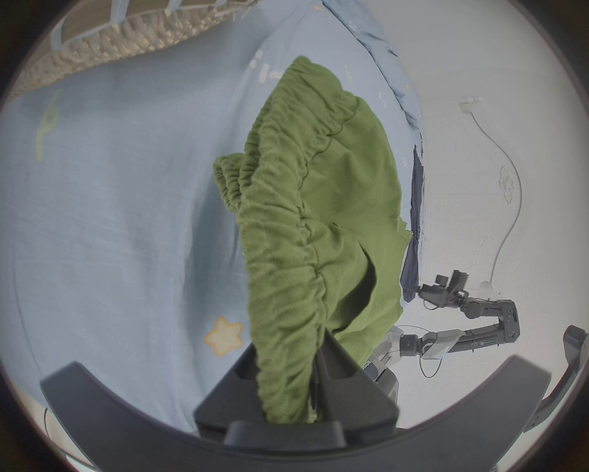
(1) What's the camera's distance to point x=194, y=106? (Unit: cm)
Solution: About 8.2 centimeters.
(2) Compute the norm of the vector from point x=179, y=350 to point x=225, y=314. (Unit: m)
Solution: Best guess: 0.048 meters.
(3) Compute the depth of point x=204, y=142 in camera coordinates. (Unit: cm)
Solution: It's 9.2 centimeters away.
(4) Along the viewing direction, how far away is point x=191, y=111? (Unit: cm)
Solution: 8.1 centimeters or so.
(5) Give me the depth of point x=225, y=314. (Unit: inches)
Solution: Maybe 4.5 inches.
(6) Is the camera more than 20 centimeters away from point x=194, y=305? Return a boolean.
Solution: false
